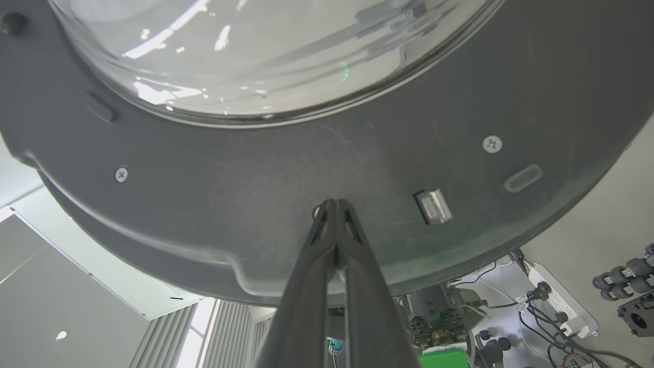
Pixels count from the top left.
The photo places the surface at (583, 325) at a depth of 26 in.
The 3D distance between the surface at (583, 325) and the surface at (576, 306) comes to 2 in.
The estimated depth of the surface at (576, 306) from the camera is 27 in.
